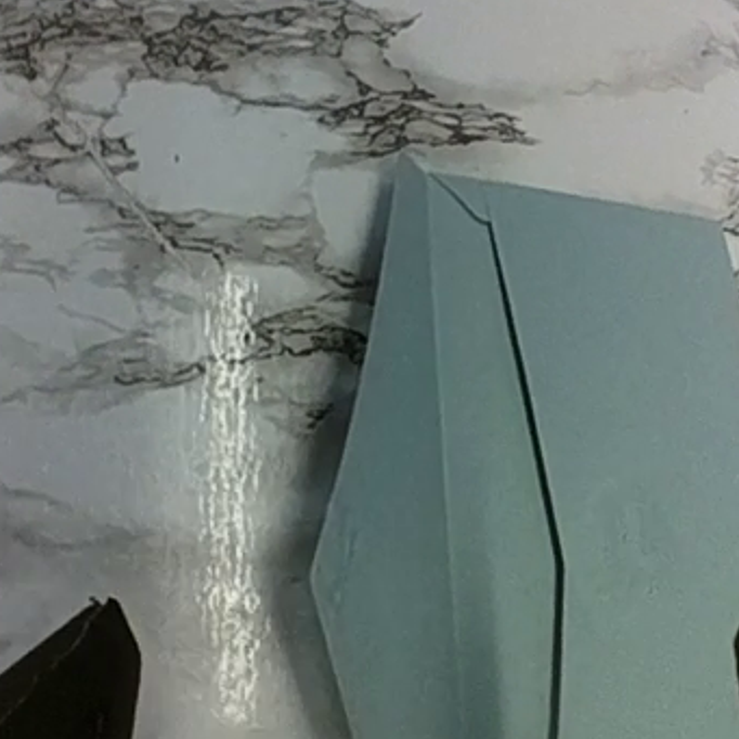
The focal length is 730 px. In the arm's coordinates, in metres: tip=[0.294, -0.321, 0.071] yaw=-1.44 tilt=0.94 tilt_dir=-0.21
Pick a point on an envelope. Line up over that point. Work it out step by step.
Envelope: at (551, 529)
Where the gripper would land: (316, 629)
Offset right in the image ≈ 0.061 m
Offset up in the image ≈ 0.024 m
Image right, in the arm's axes = (cos(yaw), sin(yaw)) = (cos(-1.44), sin(-1.44)) = (0.130, -0.991)
Image up, in the arm's axes = (-sin(yaw), cos(yaw)) = (0.991, 0.130)
Move = offset right × image right + offset up × image up = 0.061 × (0.130, -0.991) + 0.024 × (0.991, 0.130) = (0.032, -0.057) m
Target = tip + move = (0.294, -0.321) + (0.032, -0.057) = (0.326, -0.378) m
Distance to move = √(0.032² + (-0.057)²) = 0.065 m
Lined up before moving (within 0.02 m)? 0.065 ≥ 0.02, so no
